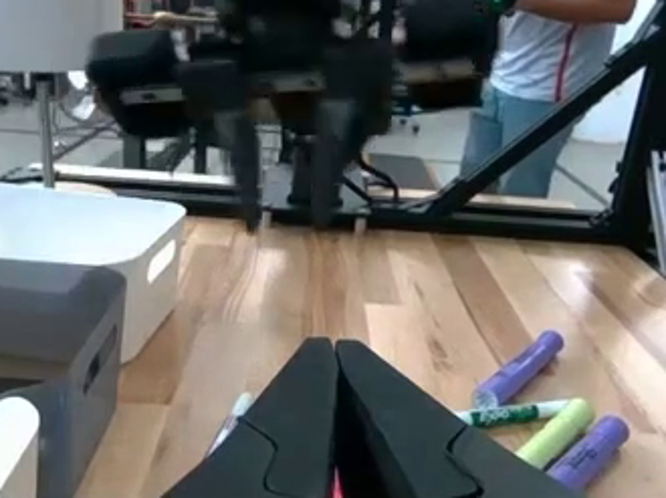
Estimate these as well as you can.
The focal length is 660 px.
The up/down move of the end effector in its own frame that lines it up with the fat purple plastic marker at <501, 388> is 17.2 centimetres down.
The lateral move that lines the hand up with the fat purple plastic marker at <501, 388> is 13.4 centimetres to the right.
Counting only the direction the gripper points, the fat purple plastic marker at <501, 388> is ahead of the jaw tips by 28.3 centimetres.
